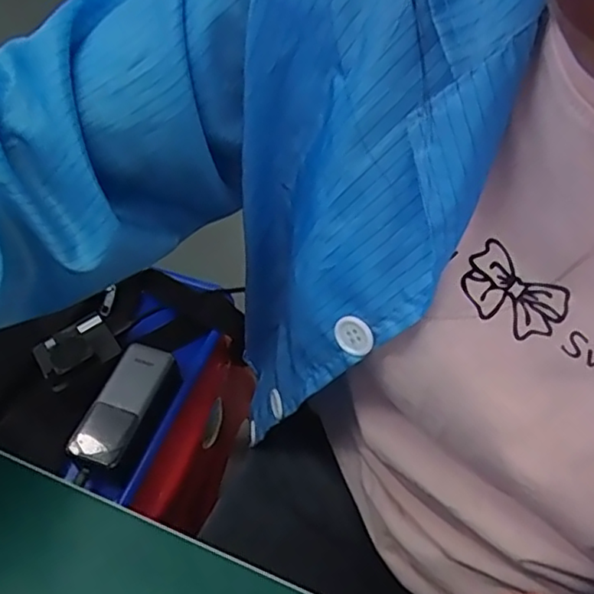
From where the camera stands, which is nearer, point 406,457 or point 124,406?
point 406,457

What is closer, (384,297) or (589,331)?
(589,331)

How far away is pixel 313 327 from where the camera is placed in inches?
12.05

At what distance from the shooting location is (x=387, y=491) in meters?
0.400

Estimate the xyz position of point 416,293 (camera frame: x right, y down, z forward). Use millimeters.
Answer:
(51, -1, 264)

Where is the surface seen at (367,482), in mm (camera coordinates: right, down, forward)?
(47, 126, 415)

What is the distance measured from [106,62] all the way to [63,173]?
0.182ft

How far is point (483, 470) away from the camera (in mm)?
287

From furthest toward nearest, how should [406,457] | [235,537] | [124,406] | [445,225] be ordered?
[124,406] → [235,537] → [406,457] → [445,225]

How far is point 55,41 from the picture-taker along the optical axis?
0.275 m

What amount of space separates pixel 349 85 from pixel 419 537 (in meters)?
0.284

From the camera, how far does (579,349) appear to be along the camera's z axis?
24.1 centimetres

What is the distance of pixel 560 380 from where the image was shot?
0.815 feet

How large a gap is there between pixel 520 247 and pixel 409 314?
53 mm

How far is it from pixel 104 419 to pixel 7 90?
36.0 centimetres

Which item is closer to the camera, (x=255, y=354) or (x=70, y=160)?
(x=70, y=160)

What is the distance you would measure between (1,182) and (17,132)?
0.031 m

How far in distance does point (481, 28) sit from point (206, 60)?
118 millimetres

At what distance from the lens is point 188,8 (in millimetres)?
257

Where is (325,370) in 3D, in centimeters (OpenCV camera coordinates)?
(1.5, 3.8, 31.9)

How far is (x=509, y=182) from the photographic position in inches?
9.49

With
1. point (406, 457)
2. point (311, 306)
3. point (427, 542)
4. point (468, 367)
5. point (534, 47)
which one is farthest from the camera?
point (427, 542)

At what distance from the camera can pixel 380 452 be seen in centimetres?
35.5
